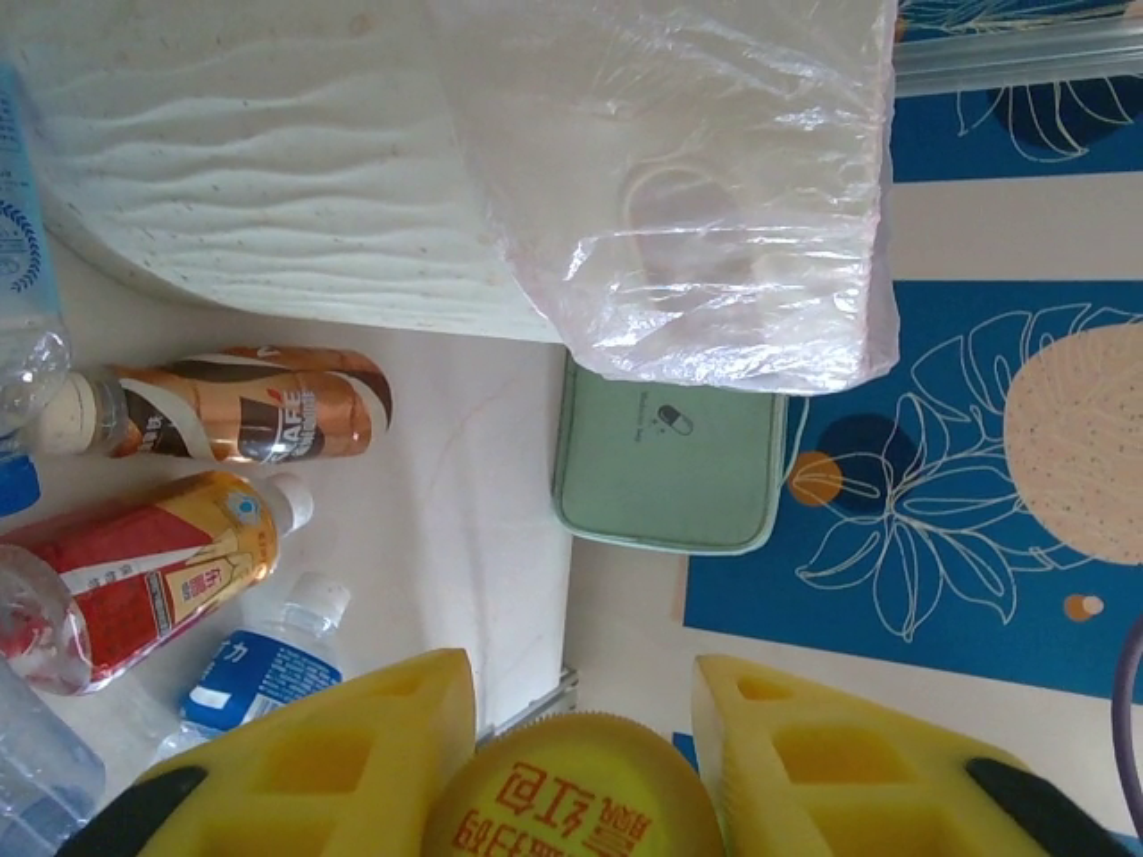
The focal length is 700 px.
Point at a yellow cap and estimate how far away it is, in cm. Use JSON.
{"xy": [577, 784], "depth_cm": 6.7}
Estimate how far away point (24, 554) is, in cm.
24.0
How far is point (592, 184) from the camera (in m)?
0.159
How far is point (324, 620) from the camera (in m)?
0.369
